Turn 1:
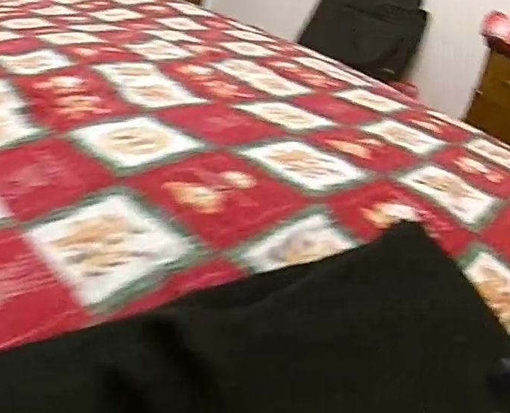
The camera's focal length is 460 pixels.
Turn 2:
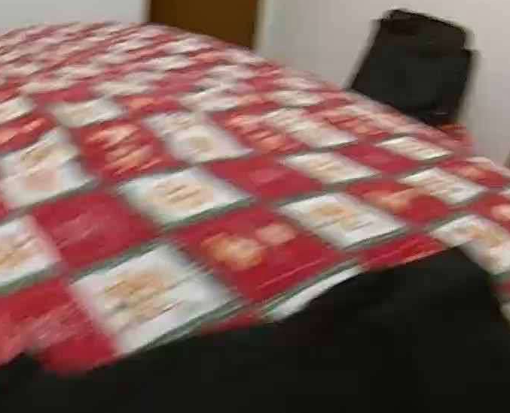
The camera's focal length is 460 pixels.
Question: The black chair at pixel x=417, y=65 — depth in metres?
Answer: 2.212 m

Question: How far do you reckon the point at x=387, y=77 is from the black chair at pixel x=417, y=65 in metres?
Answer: 0.186 m

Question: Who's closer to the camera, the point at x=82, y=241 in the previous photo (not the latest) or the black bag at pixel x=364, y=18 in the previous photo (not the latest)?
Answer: the point at x=82, y=241 in the previous photo (not the latest)

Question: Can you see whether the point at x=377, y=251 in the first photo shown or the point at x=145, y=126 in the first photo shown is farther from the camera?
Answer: the point at x=145, y=126 in the first photo shown

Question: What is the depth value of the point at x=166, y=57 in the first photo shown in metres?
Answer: 0.618 m

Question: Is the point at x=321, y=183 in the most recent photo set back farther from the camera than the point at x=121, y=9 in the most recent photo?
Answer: nope

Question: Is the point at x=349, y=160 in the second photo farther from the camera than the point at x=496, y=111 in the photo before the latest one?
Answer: nope

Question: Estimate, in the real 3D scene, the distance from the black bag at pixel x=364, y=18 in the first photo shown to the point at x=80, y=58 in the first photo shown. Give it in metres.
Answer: 2.036 m

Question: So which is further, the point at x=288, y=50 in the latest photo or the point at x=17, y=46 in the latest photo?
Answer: the point at x=288, y=50 in the latest photo

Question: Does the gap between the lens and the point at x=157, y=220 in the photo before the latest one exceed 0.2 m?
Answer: yep

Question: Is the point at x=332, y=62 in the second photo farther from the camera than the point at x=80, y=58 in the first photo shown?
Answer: yep

